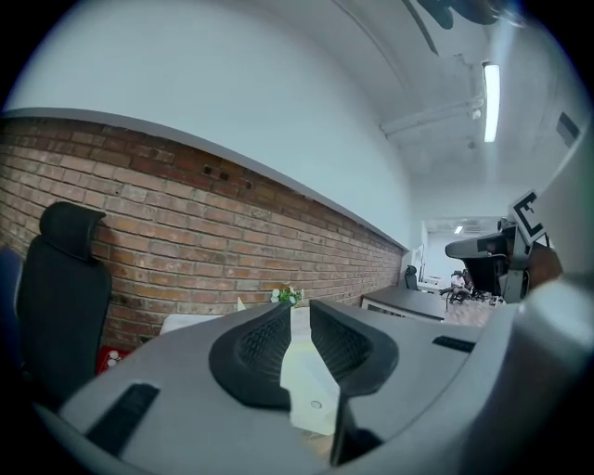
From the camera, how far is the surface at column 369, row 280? 143.8 cm.
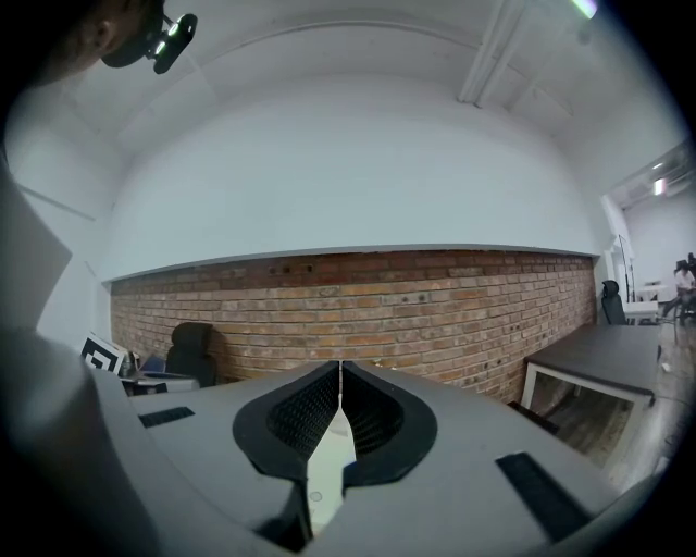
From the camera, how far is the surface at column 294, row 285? 77.2 cm.
